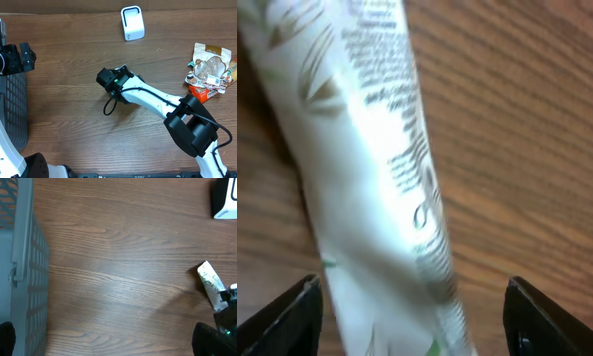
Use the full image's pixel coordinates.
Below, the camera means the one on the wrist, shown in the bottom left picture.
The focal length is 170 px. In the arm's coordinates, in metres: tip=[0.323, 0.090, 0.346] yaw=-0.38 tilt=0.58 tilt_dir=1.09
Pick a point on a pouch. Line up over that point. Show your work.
Pouch: at (209, 279)
Going straight down, the gripper lands at: (91, 300)
Error right in the image ~ 0.307 m
Error up in the image ~ 0.058 m
Image right, in the arm's axes = (cos(yaw), sin(yaw)) = (cos(-0.38), sin(-0.38)) = (0.929, -0.371)
Image up, in the arm's axes = (-sin(yaw), cos(yaw)) = (0.371, 0.929)
Move = error right * image right + error up * image up = 0.307 * (0.929, -0.371) + 0.058 * (0.371, 0.929) = (0.307, -0.060) m
Target = tip + move = (0.323, 0.090) + (0.307, -0.060) = (0.630, 0.030) m
Distance to move = sqrt(0.307**2 + (-0.060)**2) = 0.313 m
Lined up already (within 0.02 m)? 0.313 >= 0.02, so no
